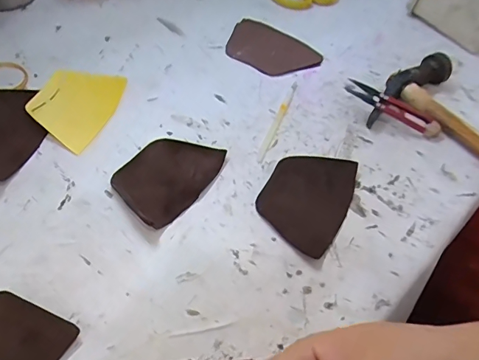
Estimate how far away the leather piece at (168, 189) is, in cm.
37.3
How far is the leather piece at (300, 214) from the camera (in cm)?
37.1
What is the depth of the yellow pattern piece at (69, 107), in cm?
42.7
